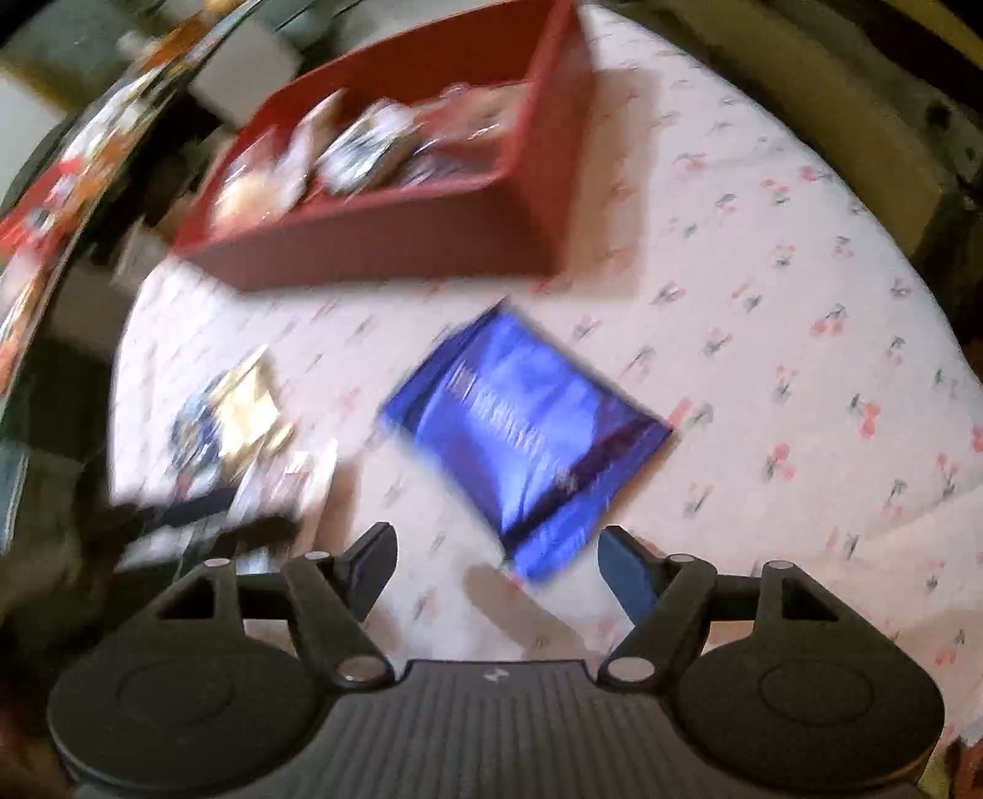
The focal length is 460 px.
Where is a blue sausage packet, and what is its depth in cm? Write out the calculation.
Position in the image: (540, 445)
Opposite edges: (466, 493), (581, 370)
Apparent size = sqrt((581 - 466)**2 + (493 - 370)**2) = 168 px
Physical size ~ 7.0 cm
Distance = focal length * physical size / apparent size = 460 * 7.0 / 168 = 19.2 cm
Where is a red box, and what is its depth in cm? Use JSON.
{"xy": [499, 220], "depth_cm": 17.4}
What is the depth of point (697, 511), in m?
0.161
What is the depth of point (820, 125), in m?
0.158
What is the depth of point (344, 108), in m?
0.311
